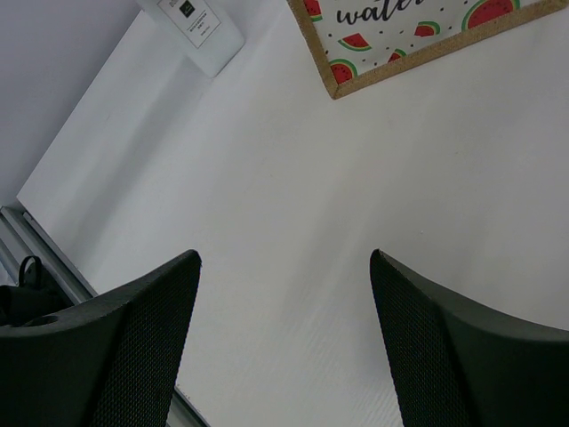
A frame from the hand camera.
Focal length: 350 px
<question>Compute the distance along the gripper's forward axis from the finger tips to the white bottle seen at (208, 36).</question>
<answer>37.8 centimetres</answer>
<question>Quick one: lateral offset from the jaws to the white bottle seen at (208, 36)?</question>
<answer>10.1 centimetres to the left</answer>
